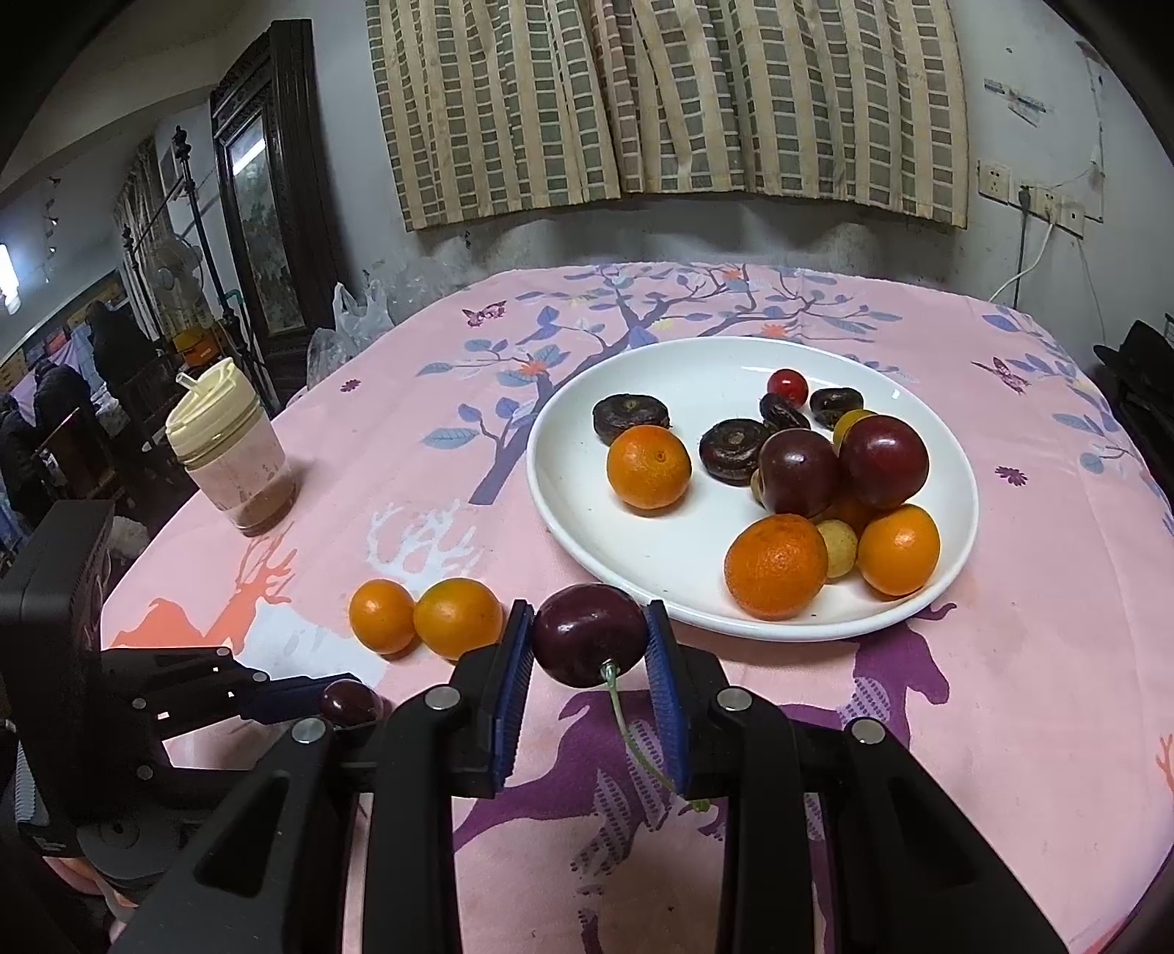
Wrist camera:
Operator: If I nudge the purple fruit at pixel 588,624 closer to the cream lid, which way does it travel in the photo, left or right?
Robot: left
Operator: If a waterline drawn on the image rose steadily from its bottom edge, which of the cream lid or the purple fruit at pixel 588,624 would it reach first?
Robot: the purple fruit
Operator: If the arm on the image's left takes whichever of the two is further left, which does it take, the purple fruit at pixel 588,624 or the cream lid?
Robot: the cream lid
Operator: To make 'the cream lid is ___ the camera than the purple fruit at pixel 588,624' false, which would you put in the blank, farther from or closer to?
Robot: closer to
Operator: If both were identical tools, which would look smaller to this wrist camera, the cream lid or the purple fruit at pixel 588,624?
Robot: the cream lid
Operator: Which of the cream lid or the purple fruit at pixel 588,624 would a wiper moving downward from the image's top border reach sooner?
Robot: the cream lid
